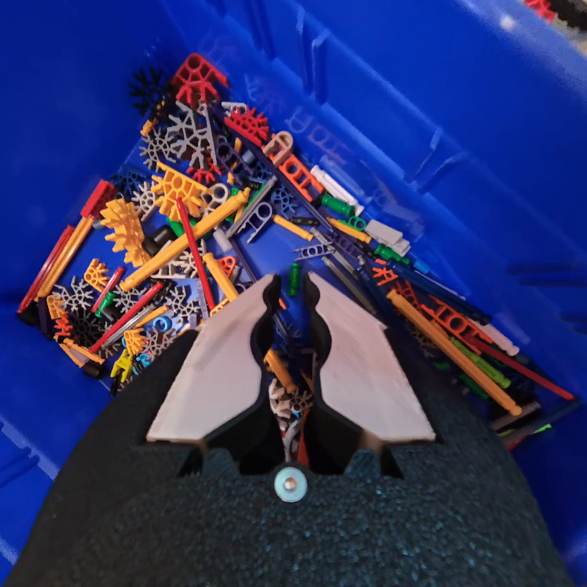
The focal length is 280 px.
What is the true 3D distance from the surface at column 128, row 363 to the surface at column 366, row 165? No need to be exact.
17cm
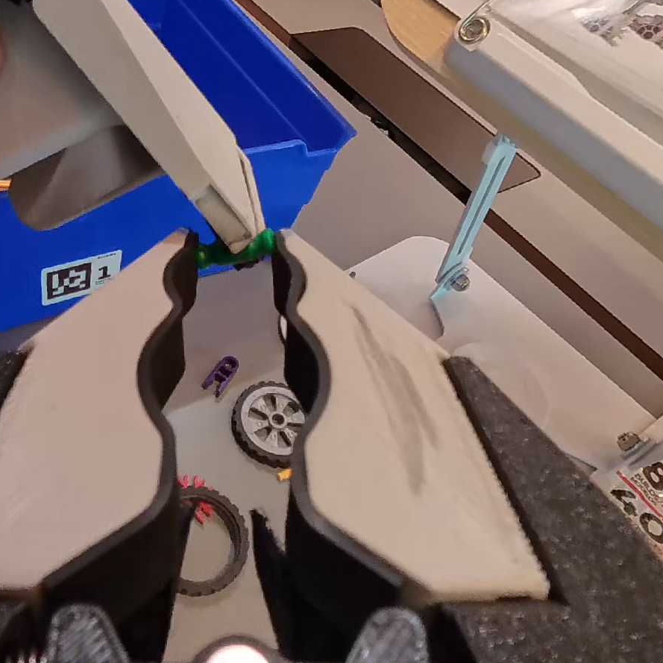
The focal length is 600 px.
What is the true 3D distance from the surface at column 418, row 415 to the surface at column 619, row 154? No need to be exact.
17cm
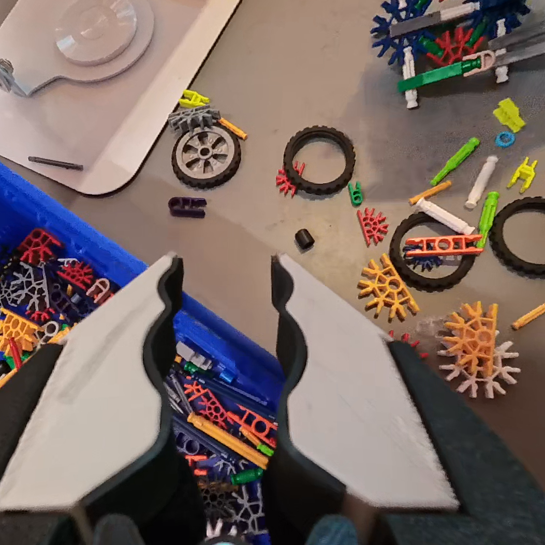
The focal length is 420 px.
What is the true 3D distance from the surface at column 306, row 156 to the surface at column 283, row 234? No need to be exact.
6cm
